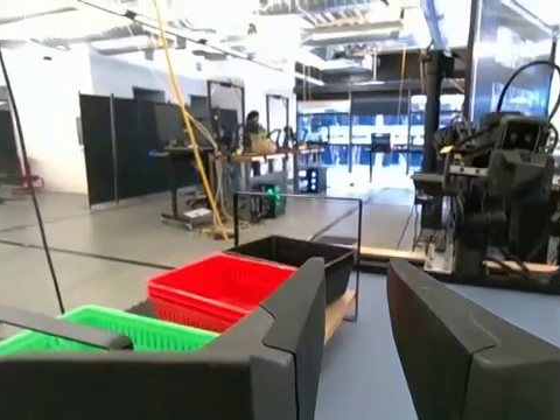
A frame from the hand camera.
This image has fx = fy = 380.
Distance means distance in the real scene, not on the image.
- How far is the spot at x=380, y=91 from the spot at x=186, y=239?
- 304 cm
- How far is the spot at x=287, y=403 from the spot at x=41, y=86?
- 634 cm
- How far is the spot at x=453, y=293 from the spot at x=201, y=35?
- 557 cm
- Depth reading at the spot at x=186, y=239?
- 392 cm
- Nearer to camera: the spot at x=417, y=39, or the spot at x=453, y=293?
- The spot at x=453, y=293
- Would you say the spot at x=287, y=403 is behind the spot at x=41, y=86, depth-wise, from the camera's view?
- No
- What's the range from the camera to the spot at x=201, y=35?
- 505 cm
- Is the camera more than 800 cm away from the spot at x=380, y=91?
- No
